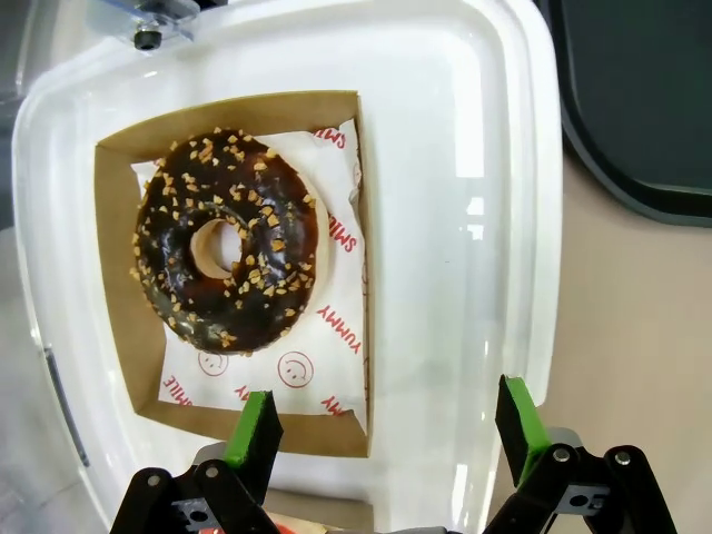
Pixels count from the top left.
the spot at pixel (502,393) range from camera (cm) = 13
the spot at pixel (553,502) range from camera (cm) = 7
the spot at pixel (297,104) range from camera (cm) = 14
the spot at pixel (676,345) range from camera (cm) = 15
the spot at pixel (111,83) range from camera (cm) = 18
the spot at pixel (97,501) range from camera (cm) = 24
